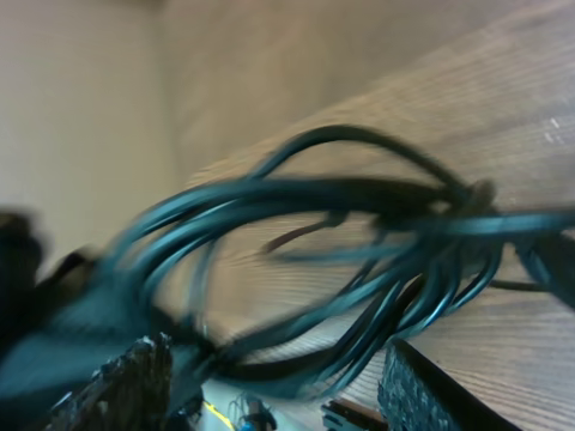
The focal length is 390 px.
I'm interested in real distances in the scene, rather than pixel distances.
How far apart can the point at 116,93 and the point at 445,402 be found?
34.94 inches

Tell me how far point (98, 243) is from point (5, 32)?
426 millimetres

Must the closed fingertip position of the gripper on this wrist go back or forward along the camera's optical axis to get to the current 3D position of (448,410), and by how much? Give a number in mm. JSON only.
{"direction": "back", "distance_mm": 34}

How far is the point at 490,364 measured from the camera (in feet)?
1.083

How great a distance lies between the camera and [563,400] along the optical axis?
28.8 centimetres

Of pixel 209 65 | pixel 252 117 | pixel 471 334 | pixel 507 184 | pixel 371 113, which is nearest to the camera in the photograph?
pixel 507 184

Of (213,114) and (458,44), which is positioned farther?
(213,114)

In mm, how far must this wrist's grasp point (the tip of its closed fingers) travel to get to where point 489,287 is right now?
286

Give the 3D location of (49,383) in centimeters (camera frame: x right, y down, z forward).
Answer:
(-8.6, 6.1, 13.9)

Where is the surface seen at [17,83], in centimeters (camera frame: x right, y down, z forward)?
(-50.3, -24.7, 70.9)

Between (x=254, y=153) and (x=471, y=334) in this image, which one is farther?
(x=254, y=153)

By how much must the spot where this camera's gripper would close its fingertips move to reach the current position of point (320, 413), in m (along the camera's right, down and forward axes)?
(0.047, 0.237, 0.436)

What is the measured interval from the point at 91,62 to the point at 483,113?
2.527ft

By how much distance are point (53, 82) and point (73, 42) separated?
0.097m

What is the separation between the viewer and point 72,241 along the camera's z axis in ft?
2.407

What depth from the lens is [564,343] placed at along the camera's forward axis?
283 millimetres

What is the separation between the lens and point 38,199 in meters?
0.710

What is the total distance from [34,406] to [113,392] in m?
0.107

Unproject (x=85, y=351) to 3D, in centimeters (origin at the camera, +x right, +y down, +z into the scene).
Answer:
(-7.5, 5.1, 14.3)

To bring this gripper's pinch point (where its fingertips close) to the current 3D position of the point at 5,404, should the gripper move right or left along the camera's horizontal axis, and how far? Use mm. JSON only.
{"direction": "left", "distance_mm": 102}

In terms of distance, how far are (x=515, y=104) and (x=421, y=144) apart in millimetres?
86

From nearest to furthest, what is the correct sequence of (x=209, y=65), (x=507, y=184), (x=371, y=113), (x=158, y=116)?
(x=507, y=184), (x=371, y=113), (x=209, y=65), (x=158, y=116)

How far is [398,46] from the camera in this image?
0.368 metres

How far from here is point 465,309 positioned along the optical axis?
344mm

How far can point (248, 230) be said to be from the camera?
644mm

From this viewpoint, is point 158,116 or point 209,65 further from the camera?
point 158,116

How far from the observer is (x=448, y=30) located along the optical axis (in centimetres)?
32.6
